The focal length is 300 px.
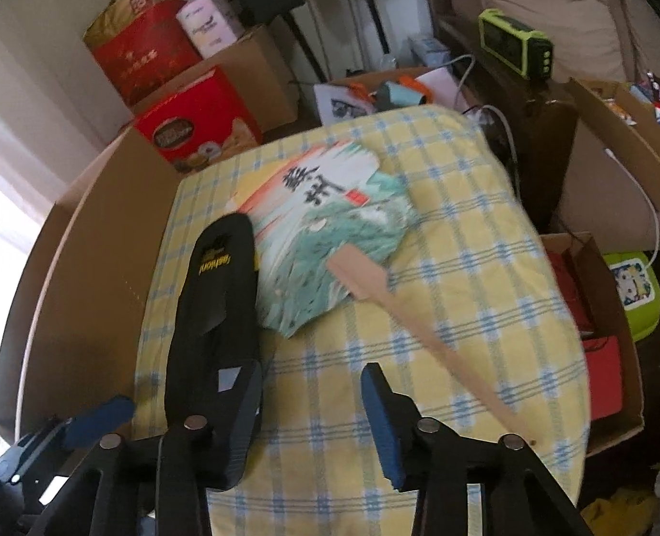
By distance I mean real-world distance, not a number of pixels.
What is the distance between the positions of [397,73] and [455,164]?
0.559 metres

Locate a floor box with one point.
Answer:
(600, 337)

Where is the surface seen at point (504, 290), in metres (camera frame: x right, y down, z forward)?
(0.117, 0.013, 0.172)

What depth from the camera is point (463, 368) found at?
15.5cm

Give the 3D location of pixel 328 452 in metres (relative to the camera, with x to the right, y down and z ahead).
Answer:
(0.001, 0.111, 0.152)

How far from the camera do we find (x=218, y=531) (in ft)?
0.433

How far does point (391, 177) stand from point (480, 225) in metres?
0.083

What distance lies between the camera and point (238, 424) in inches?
3.06

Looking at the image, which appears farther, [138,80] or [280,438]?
[138,80]

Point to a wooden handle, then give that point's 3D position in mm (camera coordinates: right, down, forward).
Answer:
(413, 328), at (53, 37, 179)

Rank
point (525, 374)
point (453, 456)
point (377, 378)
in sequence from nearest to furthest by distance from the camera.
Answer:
point (453, 456)
point (377, 378)
point (525, 374)

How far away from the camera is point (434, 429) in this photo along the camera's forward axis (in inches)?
2.90

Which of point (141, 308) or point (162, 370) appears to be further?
point (141, 308)

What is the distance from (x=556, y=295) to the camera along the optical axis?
159 mm

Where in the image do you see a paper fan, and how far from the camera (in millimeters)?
(332,222), 232 millimeters

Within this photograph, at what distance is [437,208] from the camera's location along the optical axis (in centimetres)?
22.1

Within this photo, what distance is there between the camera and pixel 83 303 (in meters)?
0.189

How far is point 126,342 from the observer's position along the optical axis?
0.744 feet

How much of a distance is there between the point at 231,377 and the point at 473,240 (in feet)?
0.645

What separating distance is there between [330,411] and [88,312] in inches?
8.62
